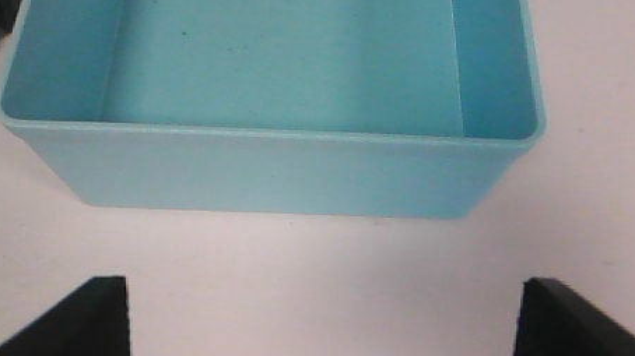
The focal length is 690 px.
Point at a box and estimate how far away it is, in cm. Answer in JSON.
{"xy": [269, 27], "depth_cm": 44.3}
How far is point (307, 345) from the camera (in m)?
0.355
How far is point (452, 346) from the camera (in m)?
0.358
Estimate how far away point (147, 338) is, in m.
0.352
